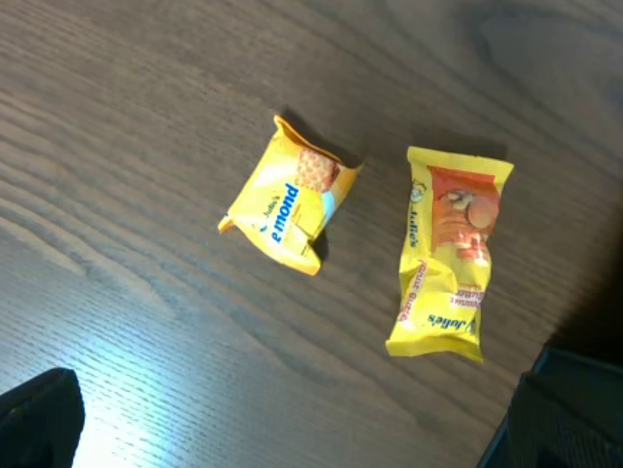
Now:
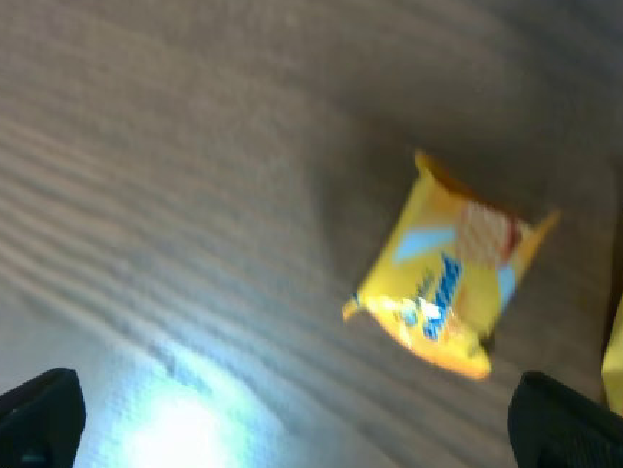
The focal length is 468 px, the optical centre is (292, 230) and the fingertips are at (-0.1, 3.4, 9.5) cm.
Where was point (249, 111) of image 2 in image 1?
[156, 78]
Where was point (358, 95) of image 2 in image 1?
[237, 72]
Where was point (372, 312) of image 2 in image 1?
[238, 224]
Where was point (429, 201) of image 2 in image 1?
[280, 146]
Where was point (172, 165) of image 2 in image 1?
[95, 116]
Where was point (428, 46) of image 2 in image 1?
[289, 40]
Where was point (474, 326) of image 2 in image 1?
[305, 232]
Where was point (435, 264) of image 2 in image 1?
[280, 189]
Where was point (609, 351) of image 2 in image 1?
[402, 256]
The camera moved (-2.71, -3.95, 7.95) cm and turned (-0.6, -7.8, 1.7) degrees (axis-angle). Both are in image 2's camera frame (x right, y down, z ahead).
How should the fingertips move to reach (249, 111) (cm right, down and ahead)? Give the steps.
Same point in image 1: (156, 78)
Lens distortion: small
With the camera's turn undone = (156, 78) rotated by (0.6, 7.8, -1.7) degrees = (218, 80)
Parallax in x = 218 − 249 = -31 px
Pixels from centre = 218 − 292 = -74 px
Depth = (focal length × move right − pixels from centre × move ahead) / parallax = (468 × (-2.71) − (-74) × 7.95) / (-31) = (-1268.28 − (-588.3)) / (-31) = -679.98 / (-31) = 21.9 cm
Right of the camera = (x − centre x) × depth / focal length = (249 − 292) × 21.9 / 468 = -2.0 cm
Down from the camera = (y − centre y) × depth / focal length = (111 − 230) × 21.9 / 468 = -5.6 cm
From the fingertips = (right, down, depth) − fingertips = (-2.0, -5.6, 21.9) − (-0.1, 3.4, 9.5) = (-1.9, -9.0, 12.4) cm
Between the fingers? no
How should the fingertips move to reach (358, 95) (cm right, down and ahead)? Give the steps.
Same point in image 1: (237, 72)
Lens distortion: small
With the camera's turn undone = (237, 72) rotated by (0.6, 7.8, -1.7) degrees = (296, 68)
Parallax in x = 296 − 358 = -62 px
Pixels from centre = 296 − 292 = 4 px
Depth = (focal length × move right − pixels from centre × move ahead) / parallax = (468 × (-2.71) − 4 × 7.95) / (-62) = (-1268.28 − 31.8) / (-62) = -1300.08 / (-62) = 21.0 cm
Right of the camera = (x − centre x) × depth / focal length = (358 − 292) × 21.0 / 468 = 3.0 cm
Down from the camera = (y − centre y) × depth / focal length = (95 − 230) × 21.0 / 468 = -6.1 cm
From the fingertips = (right, down, depth) − fingertips = (3.0, -6.1, 21.0) − (-0.1, 3.4, 9.5) = (3.1, -9.5, 11.5) cm
Between the fingers? no
